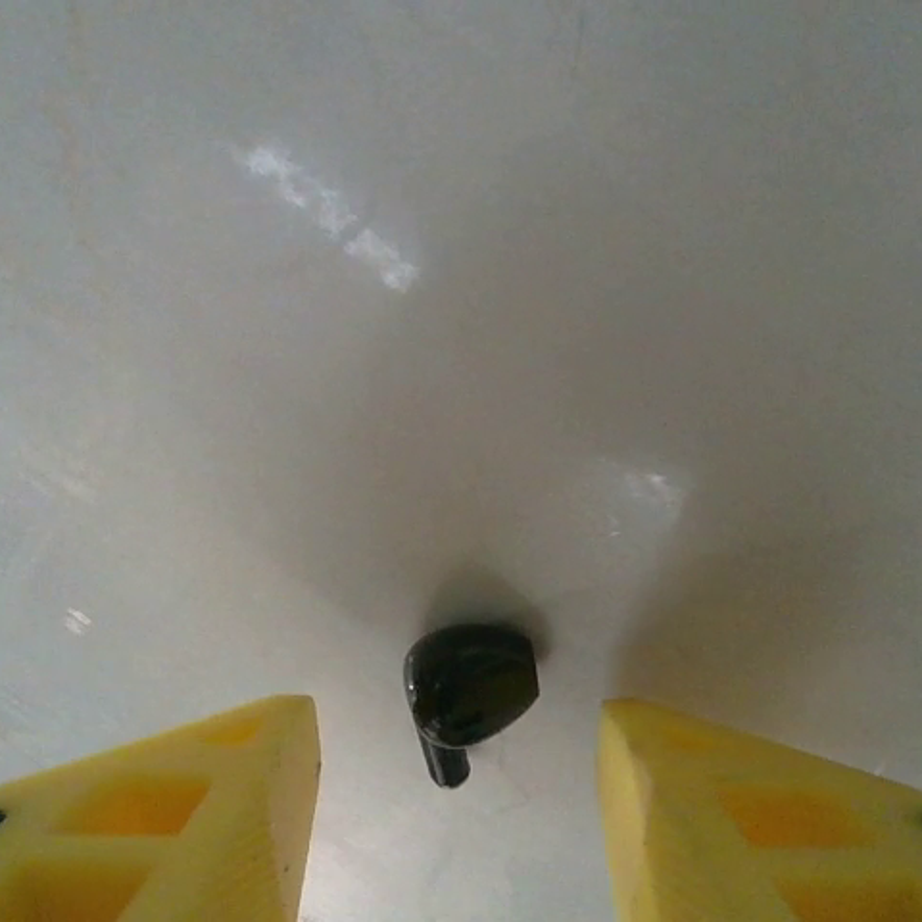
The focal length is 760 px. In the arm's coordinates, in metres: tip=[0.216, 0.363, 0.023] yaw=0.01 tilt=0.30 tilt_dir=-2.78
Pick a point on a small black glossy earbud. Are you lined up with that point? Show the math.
Small black glossy earbud: pixel (471, 673)
Spot straight below the gripper: (458, 730)
Gap right in the image ≈ 0.002 m
Gap up in the image ≈ 0.011 m
Image right, in the arm's axes = (cos(yaw), sin(yaw)) = (cos(0.01), sin(0.01)) = (1.000, 0.010)
Image up, in the arm's axes = (-sin(yaw), cos(yaw)) = (-0.010, 1.000)
Move = gap right · image right + gap up · image up = 0.002 · (1.000, 0.010) + 0.011 · (-0.010, 1.000) = (0.002, 0.011) m
Goal = tip + move = (0.216, 0.363) + (0.002, 0.011) = (0.218, 0.374) m
Distance to move = √(0.002² + 0.011²) = 0.011 m
Lined up (within 0.02 m)? 0.011 < 0.02, so yes
